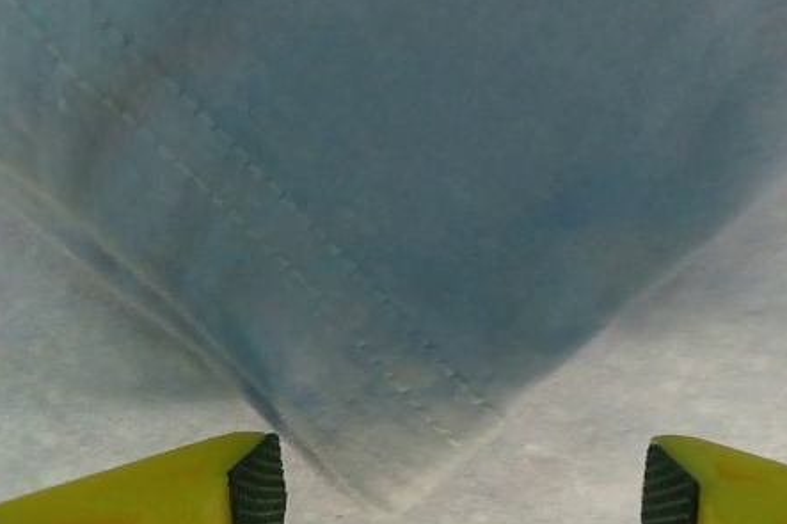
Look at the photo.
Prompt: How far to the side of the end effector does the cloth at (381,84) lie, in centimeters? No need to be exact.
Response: Left 1 cm.

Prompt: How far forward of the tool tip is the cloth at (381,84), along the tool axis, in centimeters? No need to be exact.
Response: 3 cm.

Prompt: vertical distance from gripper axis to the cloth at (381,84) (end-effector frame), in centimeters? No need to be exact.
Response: Up 4 cm.

